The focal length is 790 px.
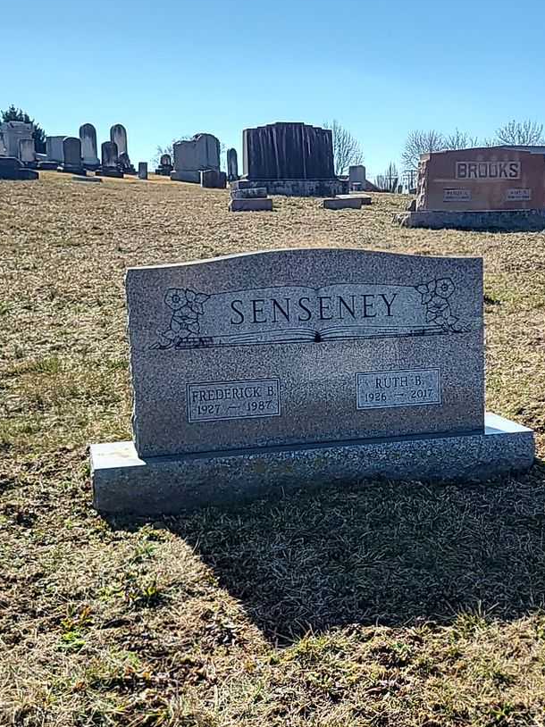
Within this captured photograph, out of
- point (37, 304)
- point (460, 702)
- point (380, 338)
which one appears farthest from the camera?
point (37, 304)

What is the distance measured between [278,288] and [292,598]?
66.7 inches

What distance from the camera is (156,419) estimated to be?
13.4 feet

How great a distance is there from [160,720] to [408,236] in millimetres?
11500

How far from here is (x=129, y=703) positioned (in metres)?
2.52

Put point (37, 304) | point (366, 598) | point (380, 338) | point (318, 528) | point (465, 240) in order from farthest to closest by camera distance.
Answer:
point (465, 240)
point (37, 304)
point (380, 338)
point (318, 528)
point (366, 598)

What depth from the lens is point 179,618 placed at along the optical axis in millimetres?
2998

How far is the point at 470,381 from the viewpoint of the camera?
4.43 metres

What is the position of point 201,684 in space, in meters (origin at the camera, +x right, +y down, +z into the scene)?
(-0.23, 1.06, 2.61)

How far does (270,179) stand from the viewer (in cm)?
2195

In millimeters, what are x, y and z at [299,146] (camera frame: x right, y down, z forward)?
(752, -5922, 21844)

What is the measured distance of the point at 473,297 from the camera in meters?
4.39

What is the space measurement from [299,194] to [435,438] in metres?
18.0

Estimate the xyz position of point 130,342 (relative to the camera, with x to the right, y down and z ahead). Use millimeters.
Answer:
(-714, -105, 4044)

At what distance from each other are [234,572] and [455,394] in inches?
69.5

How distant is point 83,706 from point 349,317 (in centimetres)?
243

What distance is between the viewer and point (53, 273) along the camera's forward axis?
9.76 meters

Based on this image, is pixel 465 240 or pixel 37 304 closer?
pixel 37 304

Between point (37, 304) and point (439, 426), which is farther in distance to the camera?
point (37, 304)

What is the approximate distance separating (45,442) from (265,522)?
5.83 feet

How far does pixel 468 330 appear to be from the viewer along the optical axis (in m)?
4.42

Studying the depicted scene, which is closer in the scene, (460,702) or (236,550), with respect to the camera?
(460,702)

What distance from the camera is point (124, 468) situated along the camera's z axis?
154 inches
